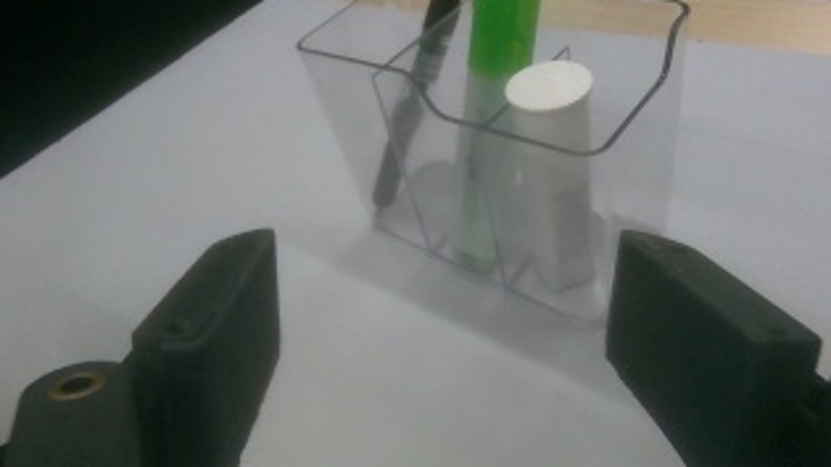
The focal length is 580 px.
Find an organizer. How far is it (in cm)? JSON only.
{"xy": [460, 201], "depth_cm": 21.8}
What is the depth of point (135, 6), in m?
1.02
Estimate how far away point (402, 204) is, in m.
0.25
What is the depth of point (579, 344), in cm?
21.7
